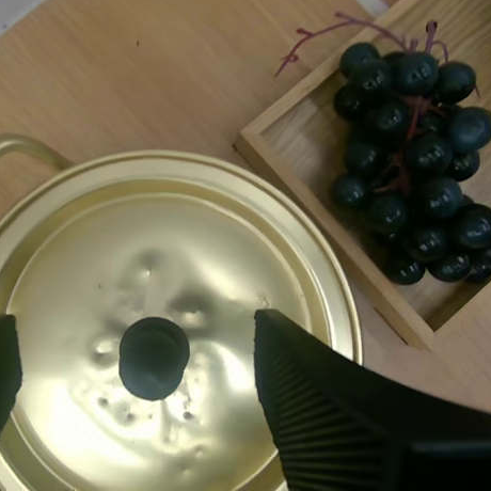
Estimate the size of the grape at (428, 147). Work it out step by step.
Actual size ~ 1.9 cm
Edge pixels: (428, 133), (428, 172)
Size in the image = 172 - 133 = 39 px
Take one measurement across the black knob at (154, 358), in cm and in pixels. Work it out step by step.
Actual size ~ 3.0 cm
Edge pixels: (154, 317), (154, 400)
Size in the image = 400 - 317 = 83 px
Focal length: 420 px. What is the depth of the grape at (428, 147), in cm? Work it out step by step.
Depth = focal length * actual size / size in the image = 420 * 1.9 / 39 = 20.5 cm
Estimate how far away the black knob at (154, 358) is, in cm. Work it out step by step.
Depth = focal length * actual size / size in the image = 420 * 3.0 / 83 = 15.2 cm
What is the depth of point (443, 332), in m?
0.225
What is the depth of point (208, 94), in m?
0.257
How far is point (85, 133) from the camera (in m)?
0.253
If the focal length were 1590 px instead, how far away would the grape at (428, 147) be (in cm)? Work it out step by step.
Depth = focal length * actual size / size in the image = 1590 * 1.9 / 39 = 77.5 cm
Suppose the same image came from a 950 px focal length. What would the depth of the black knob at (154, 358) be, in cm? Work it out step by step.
Depth = focal length * actual size / size in the image = 950 * 3.0 / 83 = 34.3 cm
